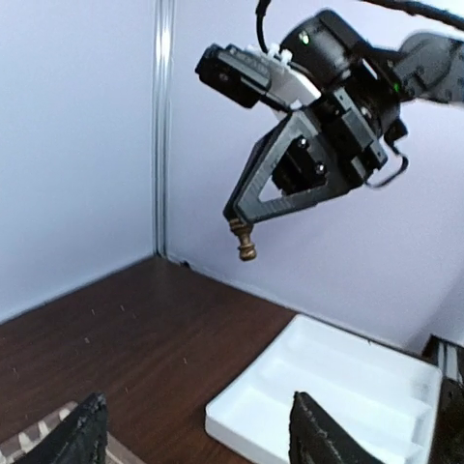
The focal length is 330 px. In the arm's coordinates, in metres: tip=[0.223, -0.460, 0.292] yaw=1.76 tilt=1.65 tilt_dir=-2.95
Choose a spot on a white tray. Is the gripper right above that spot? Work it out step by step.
White tray: at (379, 391)
Spot straight below the gripper: below the image
Error right in the image ~ 0.281 m
Error up in the image ~ 0.235 m
Image right, in the arm's axes = (cos(yaw), sin(yaw)) = (cos(1.76), sin(1.76)) = (-0.188, 0.982)
Image up, in the arm's axes = (-sin(yaw), cos(yaw)) = (-0.982, -0.188)
Move = error right * image right + error up * image up = 0.281 * (-0.188, 0.982) + 0.235 * (-0.982, -0.188) = (-0.284, 0.232) m
Goal = tip + move = (0.223, -0.460) + (-0.284, 0.232) = (-0.061, -0.228) m
Length of the move = sqrt((-0.284)**2 + 0.232**2) = 0.367 m
Lined up (within 0.02 m)? 0.367 >= 0.02, so no
